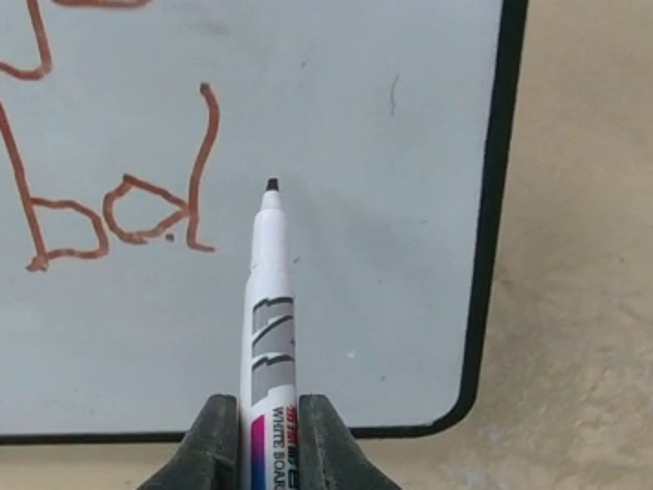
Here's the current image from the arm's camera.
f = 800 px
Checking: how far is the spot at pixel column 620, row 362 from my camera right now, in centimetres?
32.1 centimetres
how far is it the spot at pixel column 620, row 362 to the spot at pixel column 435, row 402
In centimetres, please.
8.6 centimetres
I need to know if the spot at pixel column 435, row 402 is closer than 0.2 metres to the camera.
No
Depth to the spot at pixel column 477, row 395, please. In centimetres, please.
31.5 centimetres
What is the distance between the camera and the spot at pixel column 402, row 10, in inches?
7.8 inches
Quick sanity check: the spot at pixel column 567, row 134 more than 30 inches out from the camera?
No
